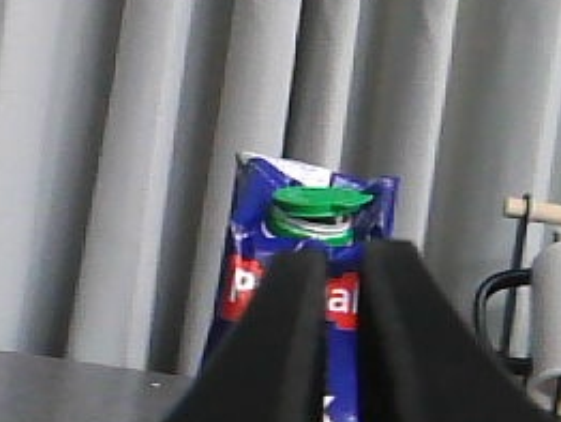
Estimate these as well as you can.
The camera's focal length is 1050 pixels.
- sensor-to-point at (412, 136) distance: 79.5 cm.
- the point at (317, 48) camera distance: 78.3 cm.
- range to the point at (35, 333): 83.3 cm.
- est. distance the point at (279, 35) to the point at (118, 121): 13.5 cm.
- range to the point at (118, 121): 79.1 cm.
